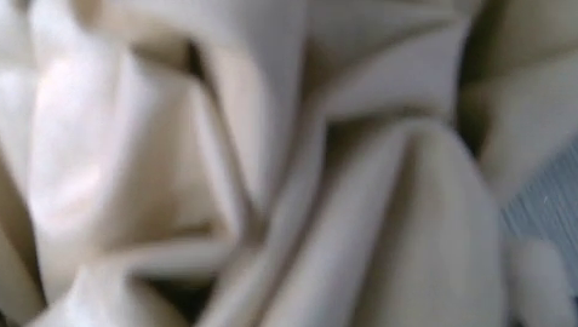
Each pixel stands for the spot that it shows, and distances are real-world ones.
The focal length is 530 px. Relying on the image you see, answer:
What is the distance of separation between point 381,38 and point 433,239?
2.2 centimetres

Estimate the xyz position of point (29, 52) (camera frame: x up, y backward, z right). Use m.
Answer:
(0.013, -0.058, -0.031)

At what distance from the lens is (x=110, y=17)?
56mm

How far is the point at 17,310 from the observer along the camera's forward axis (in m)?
0.07

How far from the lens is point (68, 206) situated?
5.6 cm

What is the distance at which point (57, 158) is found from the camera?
0.06 meters

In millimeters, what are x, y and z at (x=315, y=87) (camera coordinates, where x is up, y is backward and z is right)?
(8, -56, 3)

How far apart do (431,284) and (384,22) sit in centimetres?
2.7

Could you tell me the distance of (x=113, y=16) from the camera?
0.06 meters

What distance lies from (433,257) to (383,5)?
0.03 meters

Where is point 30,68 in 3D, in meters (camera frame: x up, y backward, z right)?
(0.011, -0.058, -0.031)

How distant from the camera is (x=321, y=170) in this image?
0.181ft

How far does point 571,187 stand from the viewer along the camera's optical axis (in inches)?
11.24

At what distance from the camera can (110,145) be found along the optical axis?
0.06 metres

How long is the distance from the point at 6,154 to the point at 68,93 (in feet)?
0.04

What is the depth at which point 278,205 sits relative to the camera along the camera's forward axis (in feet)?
0.18

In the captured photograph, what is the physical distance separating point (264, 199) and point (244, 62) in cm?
1.4

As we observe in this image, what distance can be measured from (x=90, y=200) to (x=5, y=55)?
21mm
